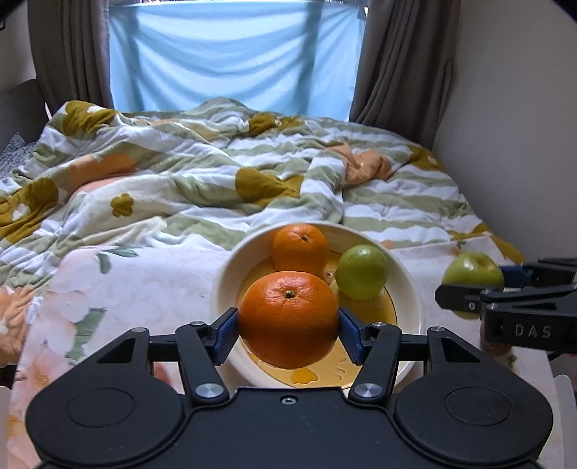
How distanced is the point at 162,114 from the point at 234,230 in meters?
0.850

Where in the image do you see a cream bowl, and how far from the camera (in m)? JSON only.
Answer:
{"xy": [225, 274], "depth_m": 0.243}

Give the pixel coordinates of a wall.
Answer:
[523,126]

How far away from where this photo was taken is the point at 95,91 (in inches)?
35.40

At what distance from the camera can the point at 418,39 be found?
2.763ft

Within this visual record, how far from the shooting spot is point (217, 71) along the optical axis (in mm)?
1106

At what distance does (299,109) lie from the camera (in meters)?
1.299

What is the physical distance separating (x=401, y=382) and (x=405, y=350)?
0.157 meters

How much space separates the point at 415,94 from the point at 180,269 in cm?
135.0

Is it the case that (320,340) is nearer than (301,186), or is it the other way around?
(320,340)

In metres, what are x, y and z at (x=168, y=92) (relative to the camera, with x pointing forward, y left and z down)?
(1.141, 0.638, -0.841)

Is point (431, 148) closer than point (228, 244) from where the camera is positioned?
No

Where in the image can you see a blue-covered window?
(234, 54)

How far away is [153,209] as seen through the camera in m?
0.591

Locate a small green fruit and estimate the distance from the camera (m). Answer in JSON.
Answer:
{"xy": [361, 276], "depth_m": 0.243}

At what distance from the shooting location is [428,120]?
1100 millimetres

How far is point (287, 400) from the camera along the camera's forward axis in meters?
0.062

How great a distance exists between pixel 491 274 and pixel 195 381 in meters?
0.184

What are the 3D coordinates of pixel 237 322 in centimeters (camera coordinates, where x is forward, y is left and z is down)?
(13.0, 2.6, 3.6)

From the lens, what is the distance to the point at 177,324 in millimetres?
236

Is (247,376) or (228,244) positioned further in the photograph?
(228,244)

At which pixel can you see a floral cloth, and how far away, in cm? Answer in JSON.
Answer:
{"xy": [119, 285], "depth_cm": 25.5}

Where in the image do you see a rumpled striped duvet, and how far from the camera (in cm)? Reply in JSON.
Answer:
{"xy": [216, 162], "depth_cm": 69.6}
